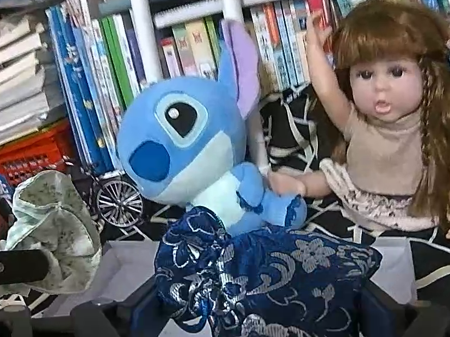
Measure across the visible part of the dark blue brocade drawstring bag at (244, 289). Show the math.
Real size ≈ 7.5 cm
Opposite edges: (155, 264), (358, 321)
Size in pixels = √((358 − 155)² + (321 − 264)²) = 211 px
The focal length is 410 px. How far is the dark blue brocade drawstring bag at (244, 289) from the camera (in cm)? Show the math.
Depth = focal length × real size ÷ size in pixels = 410 × 7.5 ÷ 211 = 14.6 cm
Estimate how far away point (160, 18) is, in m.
0.45
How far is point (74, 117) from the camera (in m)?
0.51
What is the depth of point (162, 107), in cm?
37.2
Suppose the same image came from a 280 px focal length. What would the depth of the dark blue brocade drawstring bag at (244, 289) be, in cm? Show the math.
Depth = focal length × real size ÷ size in pixels = 280 × 7.5 ÷ 211 = 10.0 cm
